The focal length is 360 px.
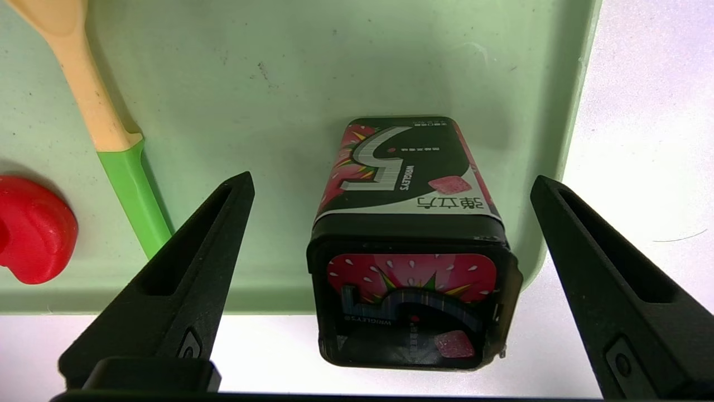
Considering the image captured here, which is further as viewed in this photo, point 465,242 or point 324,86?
point 324,86

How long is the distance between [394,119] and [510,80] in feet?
0.14

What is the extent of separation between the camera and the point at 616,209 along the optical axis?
15.5 cm

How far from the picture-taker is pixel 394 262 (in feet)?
0.24

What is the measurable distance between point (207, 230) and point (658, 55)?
0.527 ft

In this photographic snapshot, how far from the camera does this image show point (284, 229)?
0.558ft

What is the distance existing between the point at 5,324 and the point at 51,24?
0.20 m

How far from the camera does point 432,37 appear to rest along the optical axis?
4.98 inches

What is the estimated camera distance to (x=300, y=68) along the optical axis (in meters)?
0.14

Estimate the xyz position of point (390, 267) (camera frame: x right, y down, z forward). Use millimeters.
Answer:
(6, 12, 73)

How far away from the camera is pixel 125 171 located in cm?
14.5

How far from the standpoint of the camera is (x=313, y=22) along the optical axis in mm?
127

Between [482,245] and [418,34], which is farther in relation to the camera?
[418,34]

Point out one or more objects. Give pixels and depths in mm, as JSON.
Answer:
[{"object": "black carton", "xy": [409, 246], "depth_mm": 70}]

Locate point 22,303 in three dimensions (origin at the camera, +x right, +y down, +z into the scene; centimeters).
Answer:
(-18.7, 5.4, 20.0)

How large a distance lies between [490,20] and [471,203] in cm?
7.9

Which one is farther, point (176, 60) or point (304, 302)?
point (304, 302)

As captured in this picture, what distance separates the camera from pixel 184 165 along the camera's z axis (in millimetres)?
157
